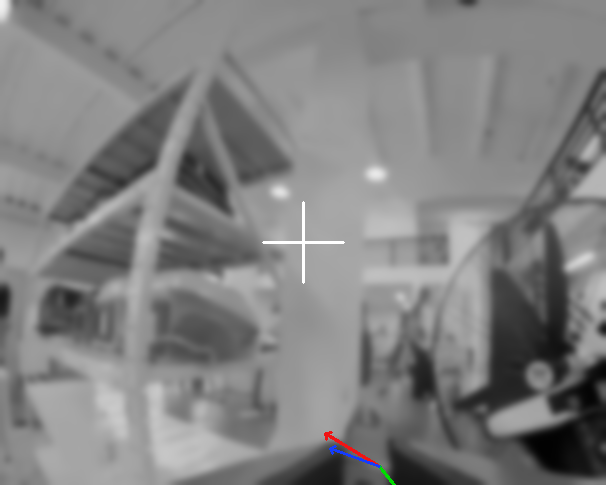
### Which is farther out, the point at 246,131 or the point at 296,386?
The point at 246,131.

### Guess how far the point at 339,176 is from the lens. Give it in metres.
Roughly 0.916 meters.

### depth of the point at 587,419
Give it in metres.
Roughly 0.095 meters.

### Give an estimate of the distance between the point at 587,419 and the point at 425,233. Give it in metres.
Roughly 6.114 meters.

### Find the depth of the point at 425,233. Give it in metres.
Roughly 5.596 meters.

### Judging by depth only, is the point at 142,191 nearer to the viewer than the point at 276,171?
Yep.

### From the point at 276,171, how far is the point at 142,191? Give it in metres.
Roughly 0.758 meters.

